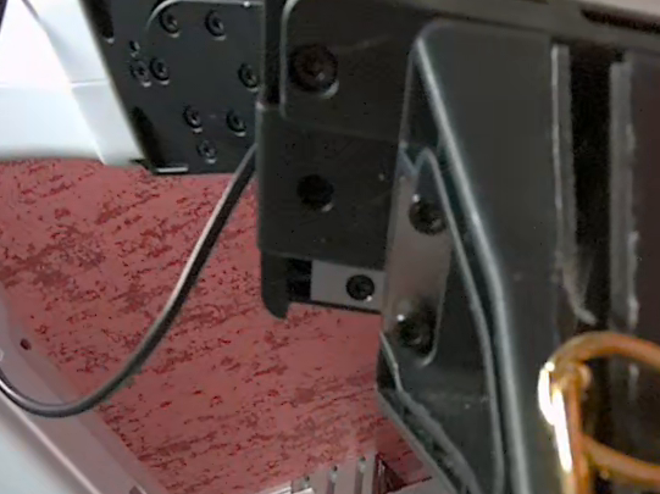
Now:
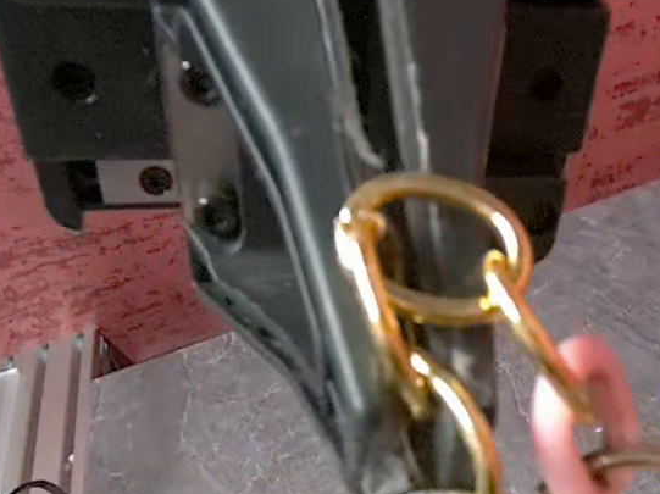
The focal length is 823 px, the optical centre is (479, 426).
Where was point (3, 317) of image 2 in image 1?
[303, 444]
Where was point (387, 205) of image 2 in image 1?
moved
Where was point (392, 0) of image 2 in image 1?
moved
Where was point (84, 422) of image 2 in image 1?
out of view
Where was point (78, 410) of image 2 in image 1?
out of view
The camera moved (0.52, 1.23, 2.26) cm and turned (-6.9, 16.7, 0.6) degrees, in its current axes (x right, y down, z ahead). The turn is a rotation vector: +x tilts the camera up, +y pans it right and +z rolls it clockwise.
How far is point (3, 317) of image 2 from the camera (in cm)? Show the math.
In image 1: (303, 444)
Lens distortion: small, but non-square pixels can throw off triangulation
Estimated depth ≈ 67.9 cm
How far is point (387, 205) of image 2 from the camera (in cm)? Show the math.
In image 1: it moved, so can't triangulate
Estimated depth ≈ 9.2 cm
